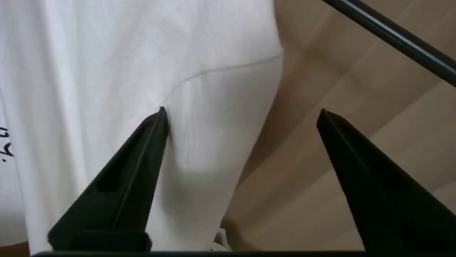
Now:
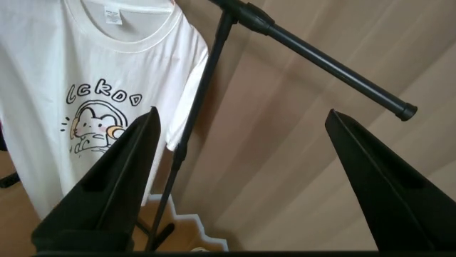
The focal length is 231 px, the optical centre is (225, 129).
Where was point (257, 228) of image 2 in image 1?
[260, 219]
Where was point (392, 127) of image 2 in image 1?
[425, 115]
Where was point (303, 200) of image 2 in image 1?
[312, 192]
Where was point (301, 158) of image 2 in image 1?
[315, 146]
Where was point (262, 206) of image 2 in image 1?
[267, 196]
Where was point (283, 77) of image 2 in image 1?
[303, 53]
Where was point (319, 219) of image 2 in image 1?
[328, 214]
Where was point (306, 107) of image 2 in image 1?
[326, 89]
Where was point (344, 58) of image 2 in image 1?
hidden
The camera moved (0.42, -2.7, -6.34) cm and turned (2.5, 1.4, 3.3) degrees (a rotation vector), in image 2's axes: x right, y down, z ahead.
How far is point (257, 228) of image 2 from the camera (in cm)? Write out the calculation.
Match in image 1: (260, 219)
Lens distortion: small
Corrected for the turn = (260, 219) rotated by (-2.5, -1.4, -3.3) degrees = (260, 228)
Shift in x = 260 - 257 = 3 px, too small to triangulate
Depth ≈ 104.2 cm
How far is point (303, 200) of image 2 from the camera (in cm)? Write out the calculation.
Match in image 1: (312, 192)
Lens distortion: small
Corrected for the turn = (312, 192) rotated by (-2.5, -1.4, -3.3) degrees = (310, 197)
Shift in x = 310 - 303 = 7 px, too small to triangulate
Depth ≈ 82.3 cm
